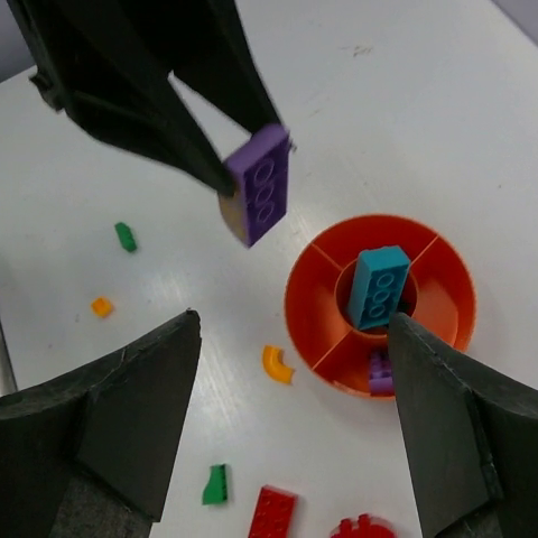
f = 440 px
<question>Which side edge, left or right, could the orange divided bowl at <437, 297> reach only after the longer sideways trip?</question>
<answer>left</answer>
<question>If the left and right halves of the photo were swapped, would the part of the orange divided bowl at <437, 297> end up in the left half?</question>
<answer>yes</answer>
